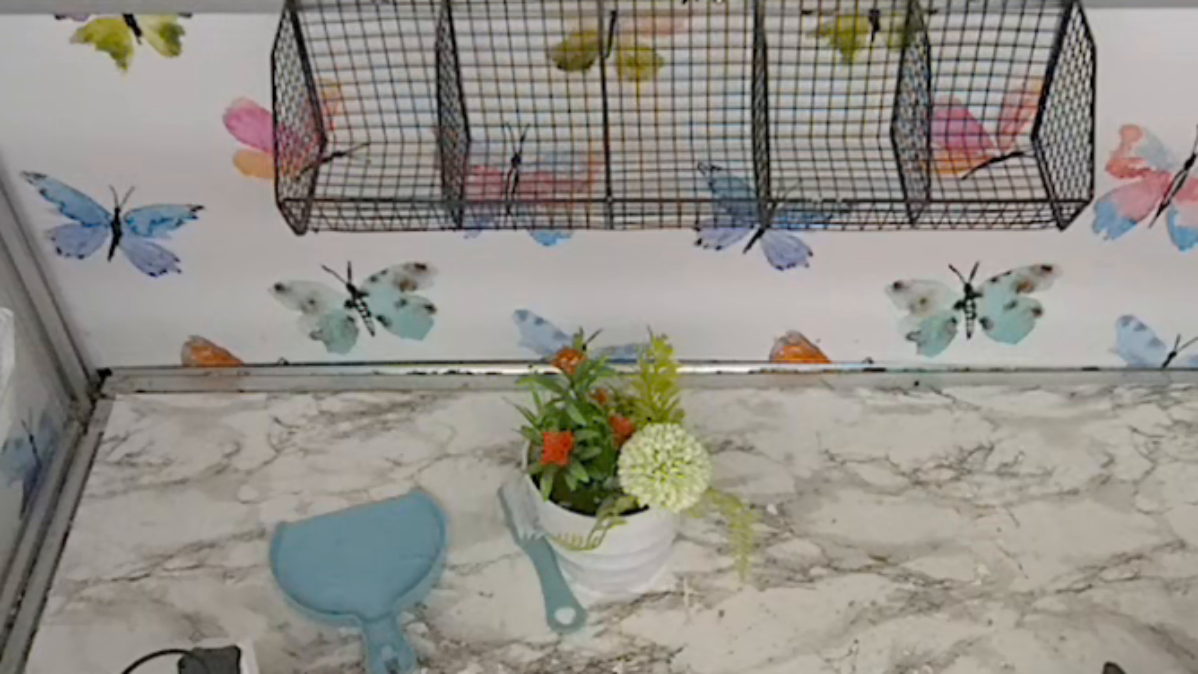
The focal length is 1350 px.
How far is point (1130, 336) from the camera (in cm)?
124.5
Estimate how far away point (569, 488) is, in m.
0.978
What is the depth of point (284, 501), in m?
1.151
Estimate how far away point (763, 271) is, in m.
1.198
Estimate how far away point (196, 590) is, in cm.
109.3
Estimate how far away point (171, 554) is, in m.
1.118
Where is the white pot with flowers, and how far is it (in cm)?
(605, 447), 98.8 cm
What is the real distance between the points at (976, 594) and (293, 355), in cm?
65.9
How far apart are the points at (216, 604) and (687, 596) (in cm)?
37.7
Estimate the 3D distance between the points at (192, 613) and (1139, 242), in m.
0.852
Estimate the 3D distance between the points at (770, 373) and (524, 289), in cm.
24.9
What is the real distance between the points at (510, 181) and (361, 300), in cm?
19.6
